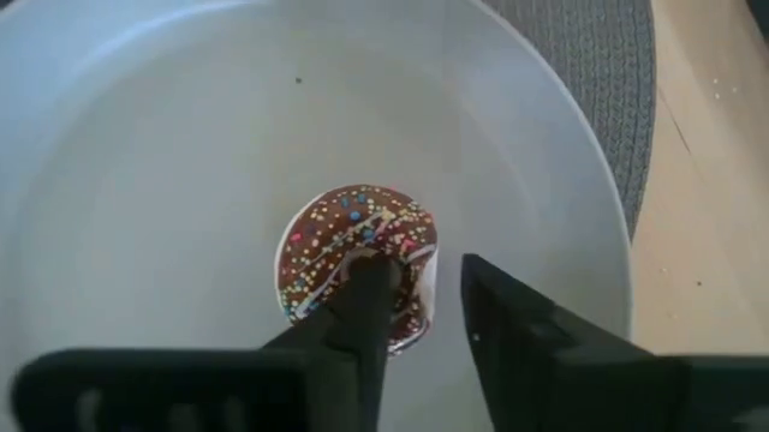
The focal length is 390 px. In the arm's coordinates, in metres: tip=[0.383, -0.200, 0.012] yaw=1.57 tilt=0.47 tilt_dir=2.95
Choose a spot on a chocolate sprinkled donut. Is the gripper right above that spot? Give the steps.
Chocolate sprinkled donut: at (329, 232)
Where the gripper would land: (421, 281)
Offset right in the picture ≈ -0.025 m
Offset up in the picture ≈ 0.013 m
Picture right, in the arm's axes = (cos(yaw), sin(yaw)) = (cos(1.57), sin(1.57)) = (0.001, 1.000)
Picture up, in the arm's axes = (-sin(yaw), cos(yaw)) = (-1.000, 0.001)
Move = offset right × picture right + offset up × picture up = -0.025 × (0.001, 1.000) + 0.013 × (-1.000, 0.001) = (-0.013, -0.025) m
Target = tip + move = (0.383, -0.200) + (-0.013, -0.025) = (0.370, -0.225) m
Distance to move = √((-0.013)² + (-0.025)²) = 0.028 m
Lined up (within 0.02 m)? 0.028 ≥ 0.02, so no
